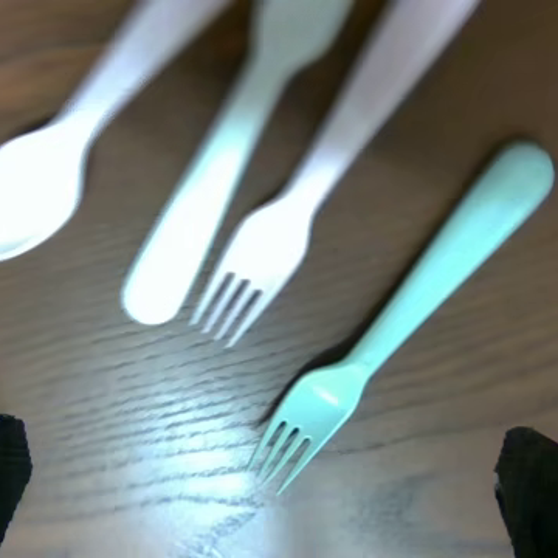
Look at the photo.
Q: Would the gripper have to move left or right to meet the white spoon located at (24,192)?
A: It's left for the white spoon located at (24,192).
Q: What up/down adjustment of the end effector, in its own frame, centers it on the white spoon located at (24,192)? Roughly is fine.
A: Go 0.02 m up.
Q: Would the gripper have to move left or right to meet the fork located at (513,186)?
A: It's right for the fork located at (513,186).
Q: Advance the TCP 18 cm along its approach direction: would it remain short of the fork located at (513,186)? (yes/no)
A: No.
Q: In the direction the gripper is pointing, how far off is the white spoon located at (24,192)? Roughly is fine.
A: Looks like 0.11 m.
